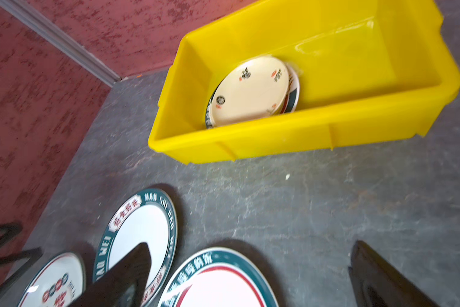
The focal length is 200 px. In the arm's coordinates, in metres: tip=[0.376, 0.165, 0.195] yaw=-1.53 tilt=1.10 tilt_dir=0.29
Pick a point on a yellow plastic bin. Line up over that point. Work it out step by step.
Yellow plastic bin: at (352, 24)
Going straight down, the gripper lands at: (319, 273)
Gap right in the image ~ 0.124 m
Gap up in the image ~ 0.345 m
Image right, in the arm's axes = (cos(yaw), sin(yaw)) = (cos(-1.53), sin(-1.53)) = (0.041, -0.999)
Image up, in the arm's axes = (-sin(yaw), cos(yaw)) = (0.999, 0.041)
Move = gap right * image right + gap up * image up = 0.124 * (0.041, -0.999) + 0.345 * (0.999, 0.041) = (0.350, -0.110) m
New position = tip + move = (0.376, 0.165) + (0.350, -0.110) = (0.726, 0.055) m
Length of the move = sqrt(0.350**2 + (-0.110)**2) = 0.367 m
Lined up already (within 0.02 m)? 0.367 >= 0.02, so no
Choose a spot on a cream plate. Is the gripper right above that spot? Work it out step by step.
Cream plate: at (249, 94)
Going straight down, the gripper lands at: (319, 273)
Gap right in the image ~ -0.072 m
Gap up in the image ~ 0.264 m
Image right, in the arm's axes = (cos(yaw), sin(yaw)) = (cos(-1.53), sin(-1.53)) = (0.041, -0.999)
Image up, in the arm's axes = (-sin(yaw), cos(yaw)) = (0.999, 0.041)
Move = gap right * image right + gap up * image up = -0.072 * (0.041, -0.999) + 0.264 * (0.999, 0.041) = (0.261, 0.083) m
New position = tip + move = (0.376, 0.165) + (0.261, 0.083) = (0.637, 0.248) m
Length of the move = sqrt(0.261**2 + 0.083**2) = 0.274 m
Lined up (within 0.02 m)? 0.274 >= 0.02, so no
